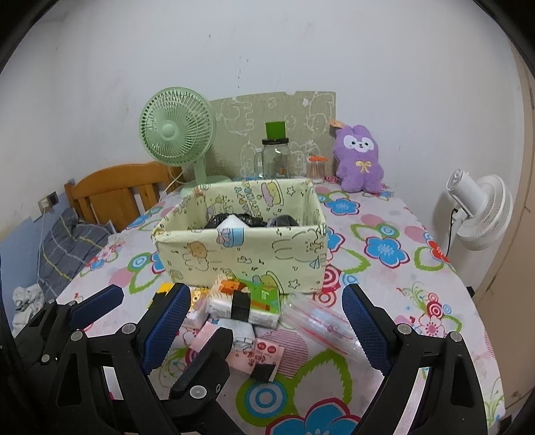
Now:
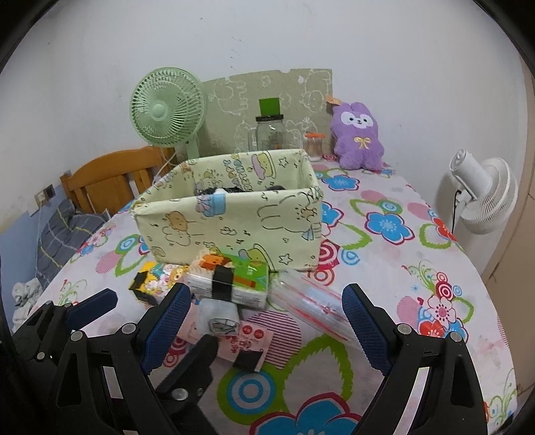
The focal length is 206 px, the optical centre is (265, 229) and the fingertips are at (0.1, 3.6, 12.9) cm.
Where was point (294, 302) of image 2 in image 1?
[301, 322]
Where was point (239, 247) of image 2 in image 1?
[253, 273]
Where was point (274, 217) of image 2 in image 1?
[286, 249]
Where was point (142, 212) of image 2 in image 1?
[164, 240]
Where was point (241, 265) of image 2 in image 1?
[256, 289]
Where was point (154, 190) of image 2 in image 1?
[171, 216]
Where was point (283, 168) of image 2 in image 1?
[290, 197]
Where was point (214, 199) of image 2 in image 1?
[233, 233]
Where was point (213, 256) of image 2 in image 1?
[230, 282]
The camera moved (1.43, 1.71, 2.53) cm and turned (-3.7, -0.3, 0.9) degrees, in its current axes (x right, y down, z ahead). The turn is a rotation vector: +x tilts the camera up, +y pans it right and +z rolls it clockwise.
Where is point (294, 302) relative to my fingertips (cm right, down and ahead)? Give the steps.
Match in image 1: (301, 322)
Lens distortion: small
Corrected for the turn = (301, 322) rotated by (3.7, 0.3, -0.9) degrees = (302, 306)
Shift in x = 302 − 294 = 8 px, too small to triangulate
Depth by eye ≈ 18.8 cm
Right of the camera ≈ 2.7 cm
Down from the camera ≈ 7.0 cm
From the fingertips = (right, down, depth) − fingertips = (2.7, 7.0, 18.8) − (0.1, 3.6, 12.9) = (2.6, 3.4, 5.9) cm
Is that point where the fingertips would close? no
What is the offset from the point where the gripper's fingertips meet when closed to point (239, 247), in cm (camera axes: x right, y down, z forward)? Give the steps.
Match in image 1: (253, 273)
Lens distortion: small
Corrected for the turn = (253, 273) rotated by (3.7, 0.3, -0.9) degrees = (255, 259)
Shift in x = 255 − 239 = 16 px
Pixels from centre = 255 − 265 = -10 px
Depth = (focal length × move right − pixels from centre × move ahead) ÷ shift = (206 × 1.43 − (-10) × 2.53) ÷ 16 = (294.58 − (-25.3)) ÷ 16 = 319.88 ÷ 16 = 20.0 cm
Right of the camera = (x − centre x) × depth ÷ focal length = (239 − 265) × 20.0 ÷ 206 = -2.5 cm
Down from the camera = (y − centre y) × depth ÷ focal length = (247 − 229) × 20.0 ÷ 206 = 1.7 cm
From the fingertips = (right, down, depth) − fingertips = (-2.5, 1.7, 20.0) − (0.1, 3.6, 12.9) = (-2.6, -1.9, 7.1) cm
Is that point where the fingertips would close? no
